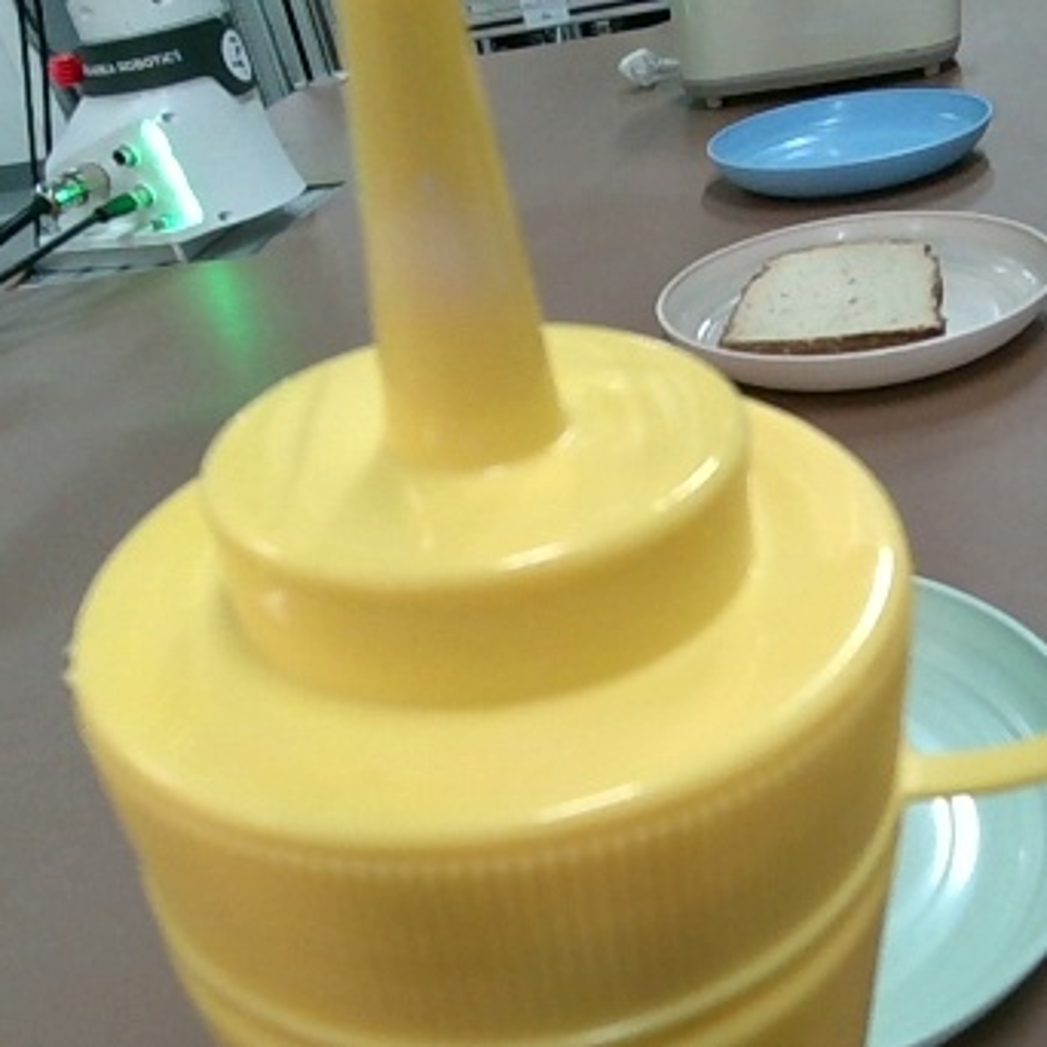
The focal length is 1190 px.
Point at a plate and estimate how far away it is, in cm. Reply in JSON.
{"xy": [1002, 264], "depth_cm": 60.4}
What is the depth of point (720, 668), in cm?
7.4
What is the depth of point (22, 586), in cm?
51.8
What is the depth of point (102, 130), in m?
0.91
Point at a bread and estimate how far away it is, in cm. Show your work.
Position in the image: (840, 295)
Edge pixels: (736, 307), (940, 288)
Apparent size = sqrt((940 - 736)**2 + (307 - 288)**2) = 205 px
Actual size ~ 10.2 cm
Distance from the camera = focal length * actual size / apparent size = 1190 * 10.2 / 205 = 59.2 cm
